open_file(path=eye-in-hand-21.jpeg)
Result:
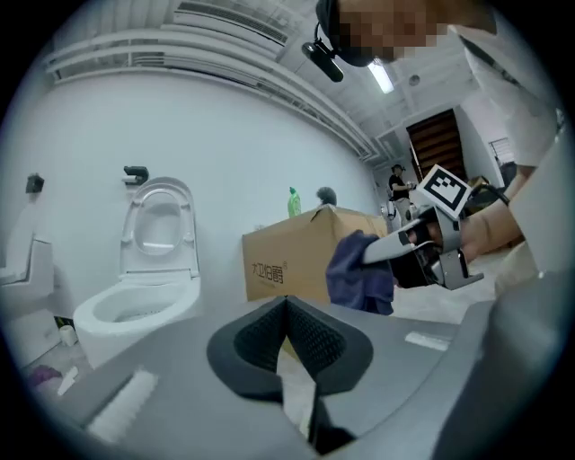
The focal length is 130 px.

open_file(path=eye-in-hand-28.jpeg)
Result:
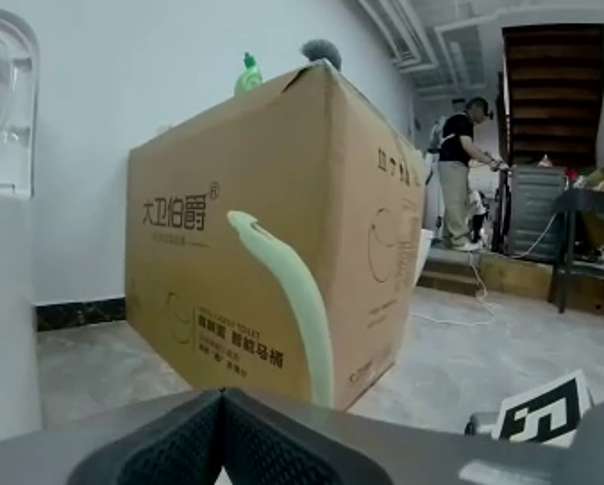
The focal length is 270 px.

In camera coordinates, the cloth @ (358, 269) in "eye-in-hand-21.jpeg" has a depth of 16 cm.
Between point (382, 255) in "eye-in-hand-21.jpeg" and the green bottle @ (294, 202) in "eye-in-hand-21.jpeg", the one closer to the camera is point (382, 255) in "eye-in-hand-21.jpeg".
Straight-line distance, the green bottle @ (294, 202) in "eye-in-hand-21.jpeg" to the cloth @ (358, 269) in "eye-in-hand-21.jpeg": 60 cm.
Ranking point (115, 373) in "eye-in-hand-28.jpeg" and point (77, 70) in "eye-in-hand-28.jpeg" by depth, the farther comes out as point (77, 70) in "eye-in-hand-28.jpeg".
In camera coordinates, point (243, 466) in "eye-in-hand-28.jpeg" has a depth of 8 cm.
